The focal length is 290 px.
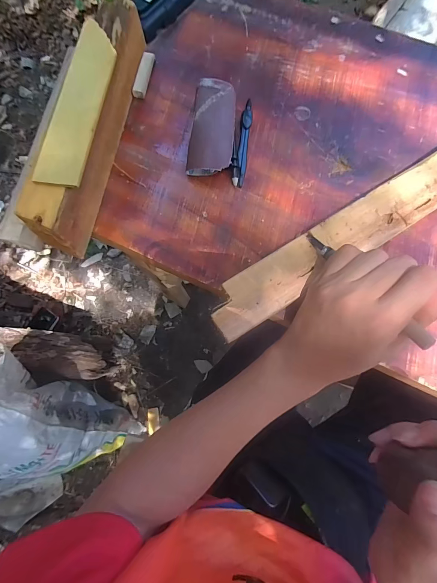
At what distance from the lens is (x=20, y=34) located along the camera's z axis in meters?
1.763

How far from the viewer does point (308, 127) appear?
344 millimetres

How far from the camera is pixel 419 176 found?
0.284 meters

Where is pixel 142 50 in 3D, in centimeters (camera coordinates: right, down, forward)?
(-9.4, -29.8, 36.4)

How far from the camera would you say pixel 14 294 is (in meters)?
1.225

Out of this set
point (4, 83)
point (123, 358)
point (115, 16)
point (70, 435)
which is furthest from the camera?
point (4, 83)

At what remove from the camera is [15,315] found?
47.46 inches

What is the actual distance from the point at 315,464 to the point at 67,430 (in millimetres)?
665

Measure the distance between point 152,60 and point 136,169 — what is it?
6.02 inches

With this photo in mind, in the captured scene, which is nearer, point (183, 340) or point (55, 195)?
point (55, 195)

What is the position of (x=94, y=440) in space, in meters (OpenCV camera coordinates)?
(-0.375, 0.450, 0.893)

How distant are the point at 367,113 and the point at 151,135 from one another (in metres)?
0.256

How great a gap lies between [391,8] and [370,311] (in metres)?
2.062

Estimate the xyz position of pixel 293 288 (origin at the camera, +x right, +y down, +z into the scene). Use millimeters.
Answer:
(68, -3, 264)

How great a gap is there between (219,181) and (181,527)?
0.376 metres

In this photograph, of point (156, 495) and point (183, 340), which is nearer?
point (156, 495)

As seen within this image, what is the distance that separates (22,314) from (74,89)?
3.902 feet

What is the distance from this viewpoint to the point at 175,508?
0.283m

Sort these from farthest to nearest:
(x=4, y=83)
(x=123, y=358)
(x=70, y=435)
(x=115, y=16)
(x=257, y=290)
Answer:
(x=4, y=83)
(x=123, y=358)
(x=70, y=435)
(x=115, y=16)
(x=257, y=290)

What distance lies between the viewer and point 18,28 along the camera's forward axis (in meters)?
1.794

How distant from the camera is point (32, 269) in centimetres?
125.7

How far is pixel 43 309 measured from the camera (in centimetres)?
111.4

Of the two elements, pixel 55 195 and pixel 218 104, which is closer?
pixel 55 195
